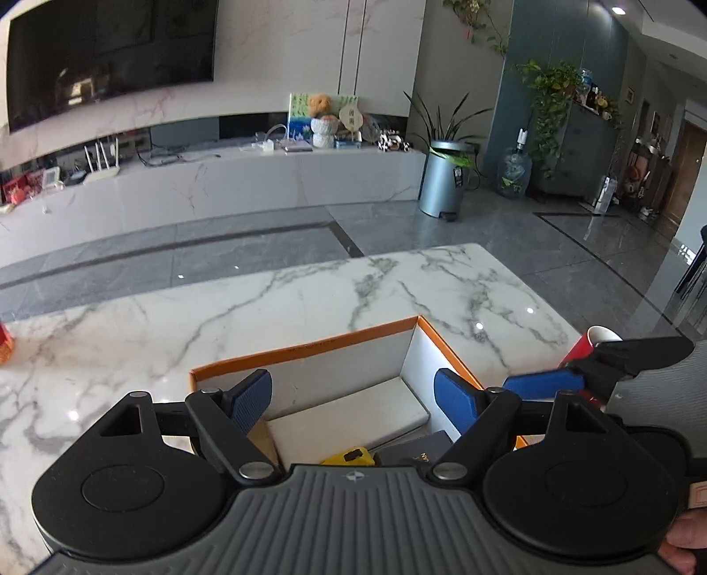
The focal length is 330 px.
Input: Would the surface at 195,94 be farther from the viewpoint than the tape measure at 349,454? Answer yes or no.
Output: Yes
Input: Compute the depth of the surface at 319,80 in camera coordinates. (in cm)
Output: 148.1 cm
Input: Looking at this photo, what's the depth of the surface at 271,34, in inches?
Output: 48.8 in
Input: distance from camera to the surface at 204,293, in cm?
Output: 45.6 cm
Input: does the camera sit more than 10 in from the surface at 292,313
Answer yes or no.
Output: Yes
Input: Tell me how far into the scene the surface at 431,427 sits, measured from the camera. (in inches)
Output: 12.0 in
